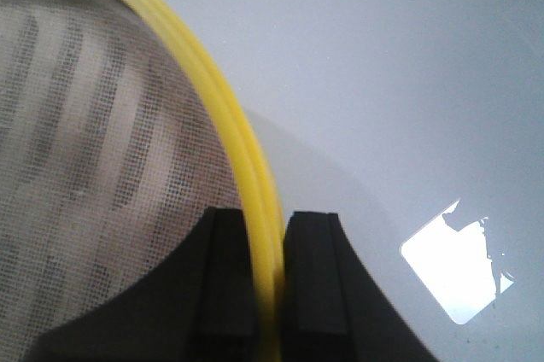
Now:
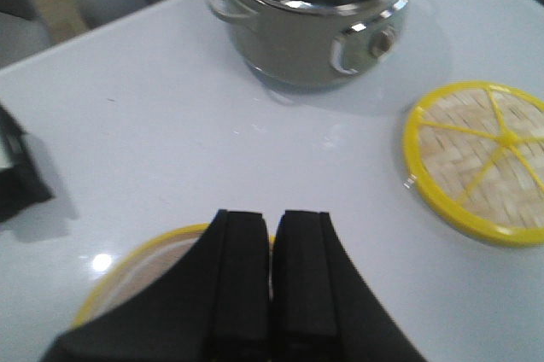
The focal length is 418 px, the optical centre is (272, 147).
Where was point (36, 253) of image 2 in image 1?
out of view
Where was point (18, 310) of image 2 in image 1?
out of view
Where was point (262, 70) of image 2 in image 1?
out of view
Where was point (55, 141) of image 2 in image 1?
out of view
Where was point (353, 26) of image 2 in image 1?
out of view
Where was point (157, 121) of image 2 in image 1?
out of view
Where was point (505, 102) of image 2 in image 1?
out of view
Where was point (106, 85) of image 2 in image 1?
out of view
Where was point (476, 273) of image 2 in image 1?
[521, 12]
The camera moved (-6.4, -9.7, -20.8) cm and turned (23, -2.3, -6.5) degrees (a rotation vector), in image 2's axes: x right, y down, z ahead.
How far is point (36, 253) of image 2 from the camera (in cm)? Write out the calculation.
In image 1: out of view, so can't triangulate
Depth ≈ 46.8 cm
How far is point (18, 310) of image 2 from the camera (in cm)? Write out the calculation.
In image 1: out of view, so can't triangulate
Depth ≈ 43.8 cm
